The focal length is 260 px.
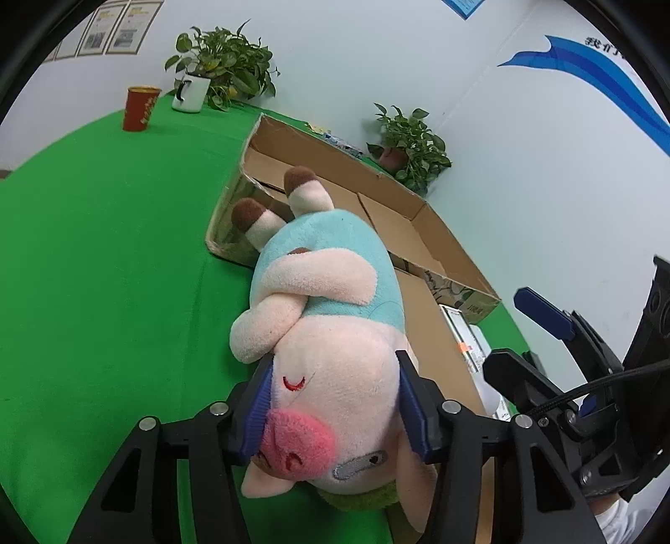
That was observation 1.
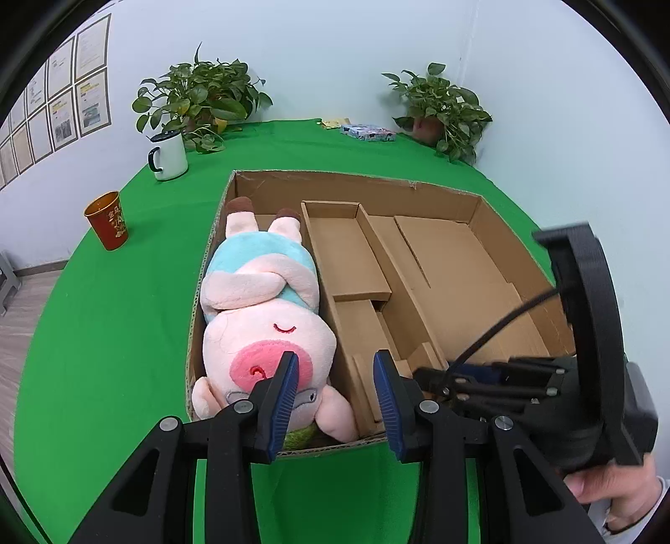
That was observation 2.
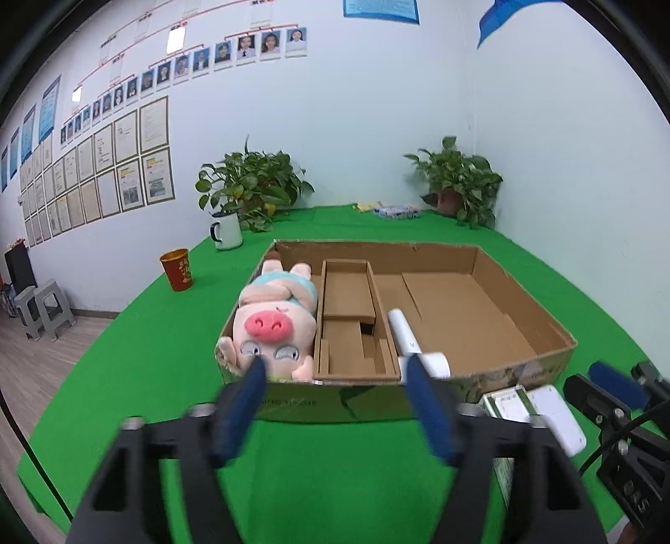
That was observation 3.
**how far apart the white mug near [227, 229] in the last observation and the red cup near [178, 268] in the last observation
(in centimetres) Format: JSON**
{"estimate_cm": 26.6}

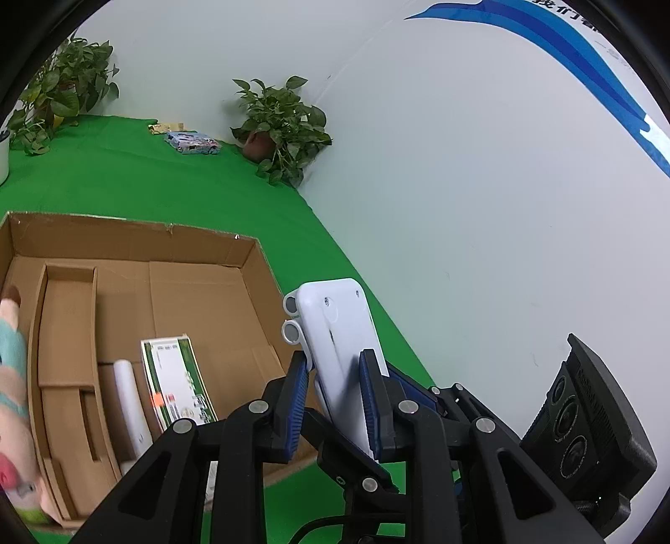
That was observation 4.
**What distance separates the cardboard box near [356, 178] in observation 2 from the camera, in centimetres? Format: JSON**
{"estimate_cm": 38.8}

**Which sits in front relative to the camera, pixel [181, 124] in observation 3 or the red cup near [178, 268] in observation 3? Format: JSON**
{"estimate": "red cup near [178, 268] in observation 3"}

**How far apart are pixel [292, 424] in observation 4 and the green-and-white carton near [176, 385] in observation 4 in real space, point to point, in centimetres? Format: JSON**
{"estimate_cm": 20.9}

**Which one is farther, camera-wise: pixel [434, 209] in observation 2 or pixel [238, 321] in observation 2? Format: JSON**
{"estimate": "pixel [434, 209] in observation 2"}

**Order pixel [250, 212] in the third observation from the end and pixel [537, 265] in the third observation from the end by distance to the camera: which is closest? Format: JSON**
{"estimate": "pixel [250, 212] in the third observation from the end"}

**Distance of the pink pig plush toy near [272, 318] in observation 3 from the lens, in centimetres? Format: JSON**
{"estimate_cm": 24.0}

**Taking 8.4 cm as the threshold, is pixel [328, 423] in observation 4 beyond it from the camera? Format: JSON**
{"estimate": true}

